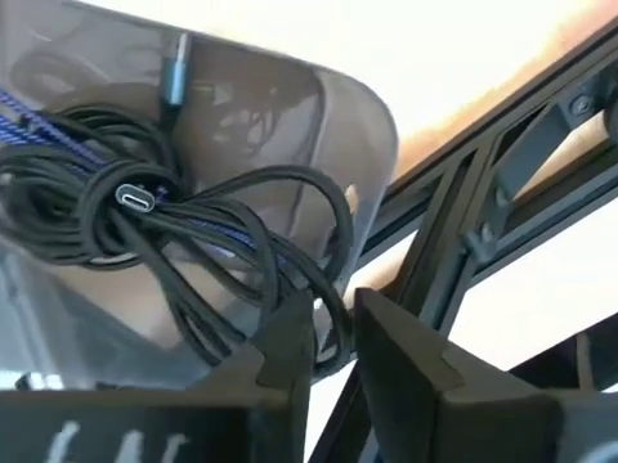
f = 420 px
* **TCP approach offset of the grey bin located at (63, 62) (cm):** 10.6
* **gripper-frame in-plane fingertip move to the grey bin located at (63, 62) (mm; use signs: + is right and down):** (-112, -63)
